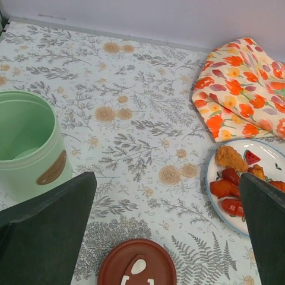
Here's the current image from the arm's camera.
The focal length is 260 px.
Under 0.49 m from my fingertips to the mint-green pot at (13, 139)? yes
